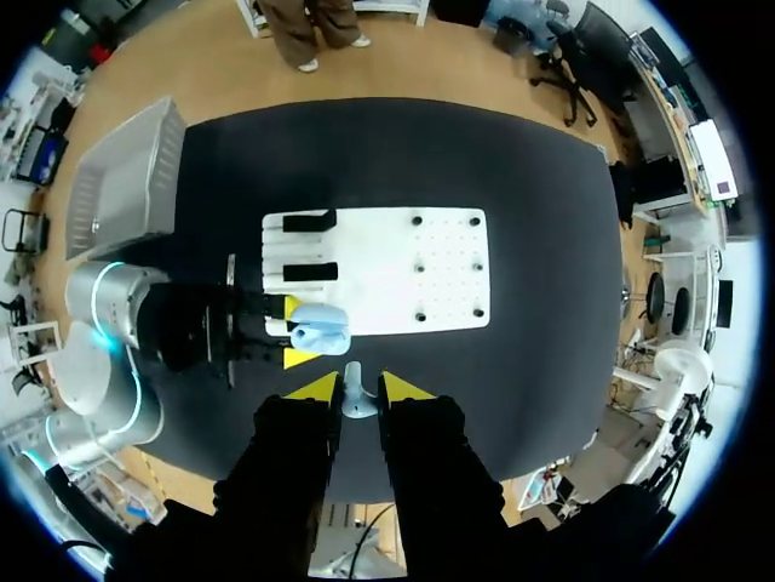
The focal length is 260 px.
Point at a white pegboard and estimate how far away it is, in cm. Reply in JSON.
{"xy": [407, 272], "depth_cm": 31.7}
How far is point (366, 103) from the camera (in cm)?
31.8
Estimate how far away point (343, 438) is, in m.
0.327
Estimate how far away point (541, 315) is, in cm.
33.0
